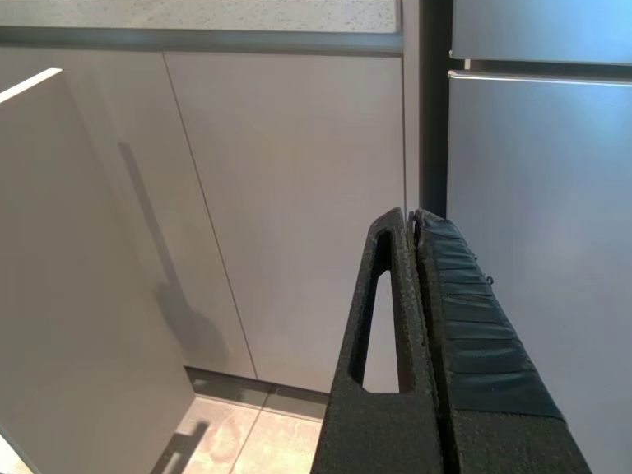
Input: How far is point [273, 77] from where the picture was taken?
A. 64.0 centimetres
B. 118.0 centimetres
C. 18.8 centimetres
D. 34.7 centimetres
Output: A
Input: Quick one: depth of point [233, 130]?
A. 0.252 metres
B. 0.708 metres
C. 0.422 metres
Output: B
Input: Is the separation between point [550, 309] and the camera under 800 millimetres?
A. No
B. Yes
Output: B
